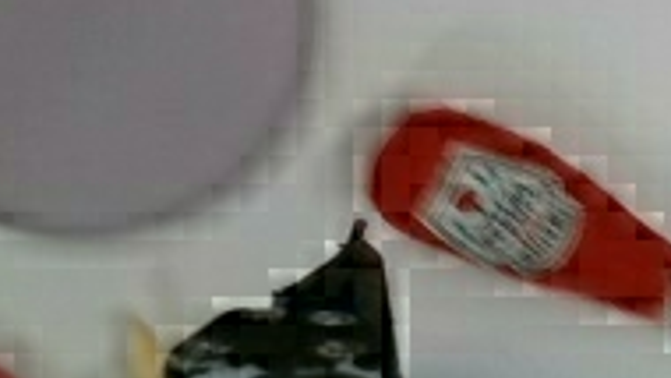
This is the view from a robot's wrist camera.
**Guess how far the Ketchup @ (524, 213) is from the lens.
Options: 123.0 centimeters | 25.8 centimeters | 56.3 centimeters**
56.3 centimeters

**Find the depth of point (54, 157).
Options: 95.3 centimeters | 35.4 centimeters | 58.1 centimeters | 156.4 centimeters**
58.1 centimeters

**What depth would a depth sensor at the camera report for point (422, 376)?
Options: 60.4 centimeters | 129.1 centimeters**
60.4 centimeters

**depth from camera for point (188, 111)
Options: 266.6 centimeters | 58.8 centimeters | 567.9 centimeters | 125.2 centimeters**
58.8 centimeters

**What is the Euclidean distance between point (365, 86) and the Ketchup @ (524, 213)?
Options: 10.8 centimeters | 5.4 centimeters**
10.8 centimeters

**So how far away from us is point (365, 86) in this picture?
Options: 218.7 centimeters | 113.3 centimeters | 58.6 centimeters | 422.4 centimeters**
58.6 centimeters

